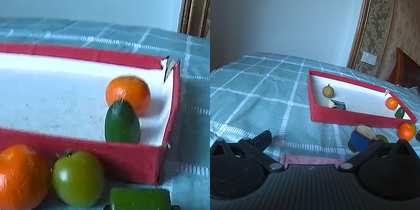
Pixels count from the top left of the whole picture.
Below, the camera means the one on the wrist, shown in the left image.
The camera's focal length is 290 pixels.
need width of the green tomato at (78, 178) About 33 mm
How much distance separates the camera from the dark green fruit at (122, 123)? About 224 mm
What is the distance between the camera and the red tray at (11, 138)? About 186 mm
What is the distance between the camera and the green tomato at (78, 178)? About 166 mm
